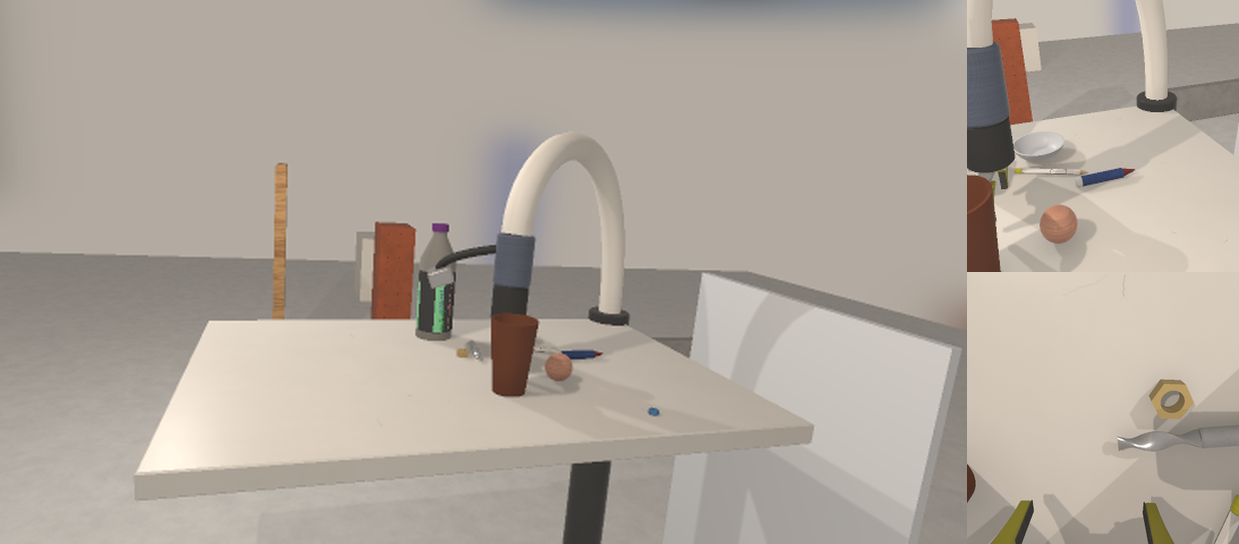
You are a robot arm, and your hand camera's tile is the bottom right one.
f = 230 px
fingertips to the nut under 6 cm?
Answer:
no
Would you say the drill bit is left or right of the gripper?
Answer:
right
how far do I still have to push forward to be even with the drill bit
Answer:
about 0.6 cm
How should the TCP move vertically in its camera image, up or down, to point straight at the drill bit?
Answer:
up
